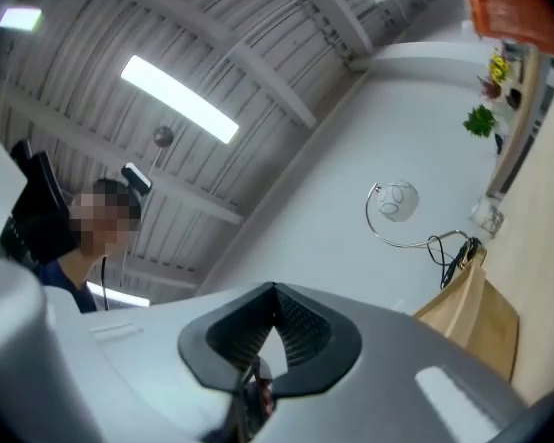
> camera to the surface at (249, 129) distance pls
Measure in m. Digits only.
1.90
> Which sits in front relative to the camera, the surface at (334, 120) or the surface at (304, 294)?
surface at (304, 294)
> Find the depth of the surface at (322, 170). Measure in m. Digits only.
1.69
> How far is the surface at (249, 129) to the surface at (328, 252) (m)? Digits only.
1.89
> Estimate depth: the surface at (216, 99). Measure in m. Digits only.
1.49
